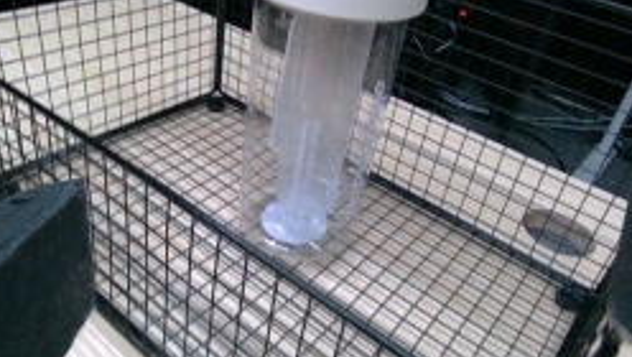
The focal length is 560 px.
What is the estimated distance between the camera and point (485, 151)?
0.467 m

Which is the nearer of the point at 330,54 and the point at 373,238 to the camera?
the point at 330,54

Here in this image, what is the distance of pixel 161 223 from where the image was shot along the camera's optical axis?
12.99 inches

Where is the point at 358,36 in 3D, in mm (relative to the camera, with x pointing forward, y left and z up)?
(234, -18, 60)

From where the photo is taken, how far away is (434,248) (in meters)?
0.353

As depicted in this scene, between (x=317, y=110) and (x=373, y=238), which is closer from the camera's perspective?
(x=317, y=110)

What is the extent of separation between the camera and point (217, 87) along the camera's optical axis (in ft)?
1.527

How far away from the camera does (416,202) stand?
39.1 centimetres

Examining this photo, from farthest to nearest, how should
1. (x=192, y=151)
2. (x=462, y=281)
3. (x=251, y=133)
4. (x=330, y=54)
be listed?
(x=192, y=151), (x=462, y=281), (x=251, y=133), (x=330, y=54)

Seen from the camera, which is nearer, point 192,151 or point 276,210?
point 276,210

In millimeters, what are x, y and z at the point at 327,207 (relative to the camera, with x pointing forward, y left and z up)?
(293, -6, -15)

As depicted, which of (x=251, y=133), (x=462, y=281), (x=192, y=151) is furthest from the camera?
(x=192, y=151)

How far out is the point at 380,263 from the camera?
0.333 metres

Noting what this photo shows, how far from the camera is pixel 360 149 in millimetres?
276

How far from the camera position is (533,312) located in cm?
32.2

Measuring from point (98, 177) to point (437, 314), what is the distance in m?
0.233

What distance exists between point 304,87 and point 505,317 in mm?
174

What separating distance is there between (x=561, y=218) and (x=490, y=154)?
0.271 feet

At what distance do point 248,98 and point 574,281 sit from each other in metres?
0.223

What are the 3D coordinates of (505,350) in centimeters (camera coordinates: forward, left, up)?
(29.5, -9.9, -8.9)

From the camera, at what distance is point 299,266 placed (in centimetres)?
32.1

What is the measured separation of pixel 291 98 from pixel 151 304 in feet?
0.424

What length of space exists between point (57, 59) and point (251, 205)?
0.295m
